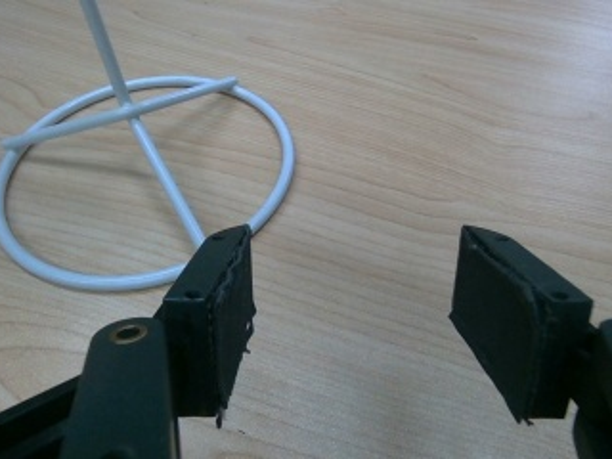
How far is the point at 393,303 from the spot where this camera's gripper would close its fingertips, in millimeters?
53

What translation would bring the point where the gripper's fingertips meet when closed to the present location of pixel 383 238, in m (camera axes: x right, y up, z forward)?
(0.020, 0.003, 0.062)

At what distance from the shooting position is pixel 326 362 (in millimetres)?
143

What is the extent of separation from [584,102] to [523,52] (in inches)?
2.19

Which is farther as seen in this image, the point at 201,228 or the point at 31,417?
the point at 201,228

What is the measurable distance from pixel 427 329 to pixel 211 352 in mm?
99

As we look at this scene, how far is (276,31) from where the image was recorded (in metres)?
0.277

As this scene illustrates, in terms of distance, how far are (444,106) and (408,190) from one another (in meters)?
0.069

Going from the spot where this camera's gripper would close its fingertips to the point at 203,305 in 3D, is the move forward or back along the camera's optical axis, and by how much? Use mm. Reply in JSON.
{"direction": "back", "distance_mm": 43}

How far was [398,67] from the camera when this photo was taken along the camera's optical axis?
0.822 feet

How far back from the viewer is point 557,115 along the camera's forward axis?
0.223 m

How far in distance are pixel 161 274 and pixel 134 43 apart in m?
0.183

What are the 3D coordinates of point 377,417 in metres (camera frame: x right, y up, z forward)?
(0.023, -0.060, 0.131)

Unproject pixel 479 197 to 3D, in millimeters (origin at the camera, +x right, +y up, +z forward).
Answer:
(79, 14, 187)

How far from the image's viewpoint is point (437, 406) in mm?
133

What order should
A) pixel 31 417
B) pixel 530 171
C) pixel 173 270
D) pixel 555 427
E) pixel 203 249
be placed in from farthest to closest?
pixel 530 171 > pixel 173 270 > pixel 555 427 > pixel 203 249 > pixel 31 417

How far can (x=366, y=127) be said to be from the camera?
21.6 cm

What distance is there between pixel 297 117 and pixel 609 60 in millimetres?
207

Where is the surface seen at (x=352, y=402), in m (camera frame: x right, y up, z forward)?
(0.015, -0.056, 0.134)

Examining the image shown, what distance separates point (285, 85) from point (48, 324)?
16.8cm

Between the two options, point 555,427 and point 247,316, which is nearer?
point 247,316

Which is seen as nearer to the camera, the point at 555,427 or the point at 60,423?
the point at 60,423

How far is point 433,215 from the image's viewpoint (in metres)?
0.181

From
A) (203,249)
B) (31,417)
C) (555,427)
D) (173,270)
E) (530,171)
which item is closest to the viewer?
(31,417)

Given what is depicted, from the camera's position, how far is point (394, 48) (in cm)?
26.4

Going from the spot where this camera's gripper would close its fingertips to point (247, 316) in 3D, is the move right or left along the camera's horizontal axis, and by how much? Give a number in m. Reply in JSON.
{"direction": "left", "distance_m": 0.026}

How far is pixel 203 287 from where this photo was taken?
7.3 cm
